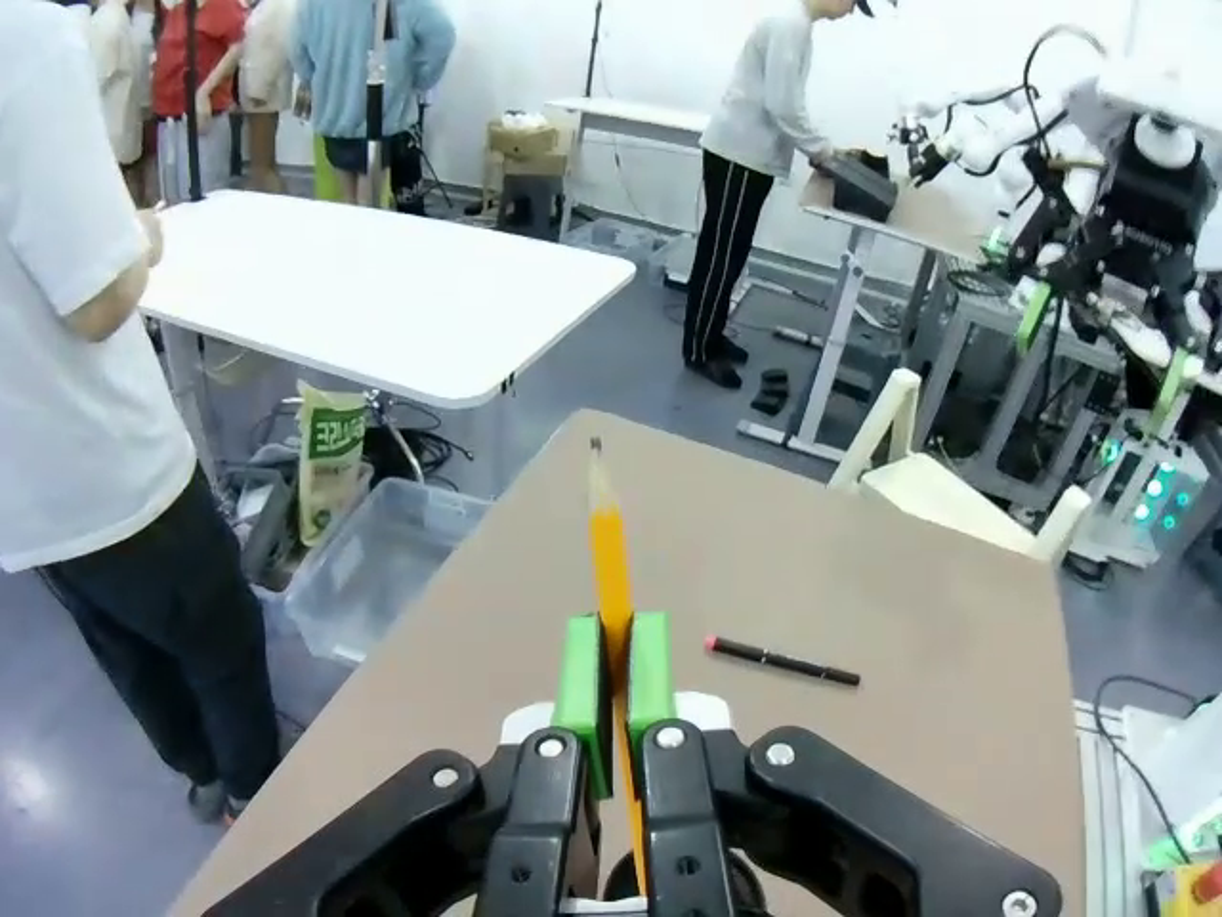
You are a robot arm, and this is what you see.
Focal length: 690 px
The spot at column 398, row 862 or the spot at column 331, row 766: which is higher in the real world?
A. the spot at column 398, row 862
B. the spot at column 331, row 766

A

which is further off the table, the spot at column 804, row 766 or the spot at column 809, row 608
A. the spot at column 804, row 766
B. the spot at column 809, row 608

A

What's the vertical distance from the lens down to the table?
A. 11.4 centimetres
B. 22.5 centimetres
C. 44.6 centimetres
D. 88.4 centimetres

C

